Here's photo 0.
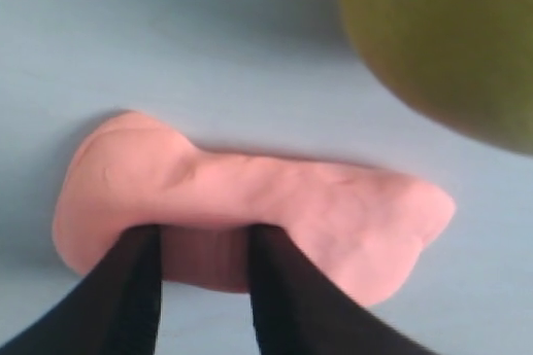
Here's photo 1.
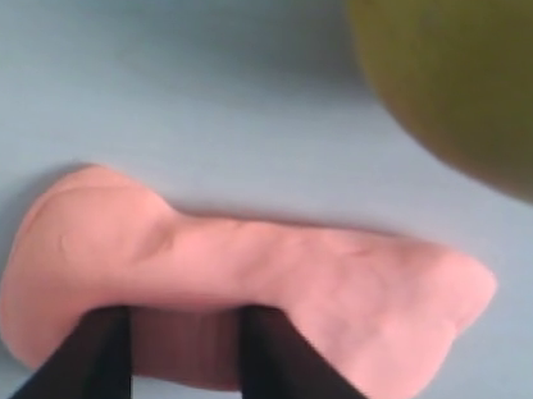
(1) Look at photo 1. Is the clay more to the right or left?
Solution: right
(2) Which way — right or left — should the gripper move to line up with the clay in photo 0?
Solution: right
